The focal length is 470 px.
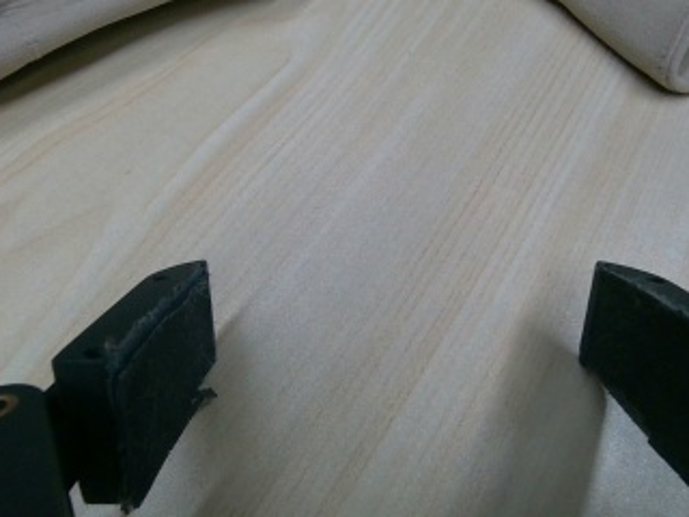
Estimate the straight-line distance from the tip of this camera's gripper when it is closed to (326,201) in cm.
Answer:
3.0

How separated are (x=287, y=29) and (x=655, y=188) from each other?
4.84 inches

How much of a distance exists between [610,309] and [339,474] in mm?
60

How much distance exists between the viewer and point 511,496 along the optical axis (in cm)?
9.0

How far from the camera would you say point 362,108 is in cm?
13.9

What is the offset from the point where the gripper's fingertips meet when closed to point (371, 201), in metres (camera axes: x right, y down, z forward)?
(-0.006, -0.022, 0.011)

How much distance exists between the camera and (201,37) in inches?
6.08

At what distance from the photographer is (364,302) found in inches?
4.32

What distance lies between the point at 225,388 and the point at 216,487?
1.9cm

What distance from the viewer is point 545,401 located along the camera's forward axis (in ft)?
0.323

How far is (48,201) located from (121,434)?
0.290ft

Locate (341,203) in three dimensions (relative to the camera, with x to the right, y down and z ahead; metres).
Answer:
(-0.001, -0.014, 0.123)

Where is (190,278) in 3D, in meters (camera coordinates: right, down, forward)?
(-0.027, 0.004, 0.081)

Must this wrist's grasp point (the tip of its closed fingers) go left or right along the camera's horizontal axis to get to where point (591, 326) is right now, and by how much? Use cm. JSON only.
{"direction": "right", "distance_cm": 3.3}

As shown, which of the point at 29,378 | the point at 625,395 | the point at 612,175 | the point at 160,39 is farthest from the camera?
the point at 160,39

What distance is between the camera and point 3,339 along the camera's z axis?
4.20 inches

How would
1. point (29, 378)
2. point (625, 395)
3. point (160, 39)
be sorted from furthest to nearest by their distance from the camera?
point (160, 39) > point (29, 378) > point (625, 395)

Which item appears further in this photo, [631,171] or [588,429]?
[631,171]

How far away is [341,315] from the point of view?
4.26 inches

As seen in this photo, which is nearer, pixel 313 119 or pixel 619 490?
pixel 619 490

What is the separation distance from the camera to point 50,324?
0.108 metres

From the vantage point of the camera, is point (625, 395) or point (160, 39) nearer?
point (625, 395)

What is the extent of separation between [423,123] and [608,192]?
5.4cm

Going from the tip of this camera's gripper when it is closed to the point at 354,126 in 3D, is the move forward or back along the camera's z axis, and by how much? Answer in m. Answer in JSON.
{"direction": "forward", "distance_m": 0.023}

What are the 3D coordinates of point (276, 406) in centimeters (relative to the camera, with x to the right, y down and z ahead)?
(-1.4, 3.1, 9.9)

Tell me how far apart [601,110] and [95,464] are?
0.497ft

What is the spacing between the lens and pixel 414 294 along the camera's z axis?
110mm
